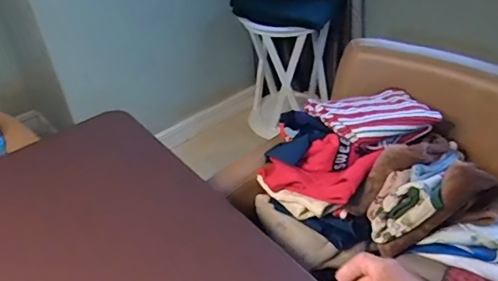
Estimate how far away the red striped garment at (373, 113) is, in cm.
98.0
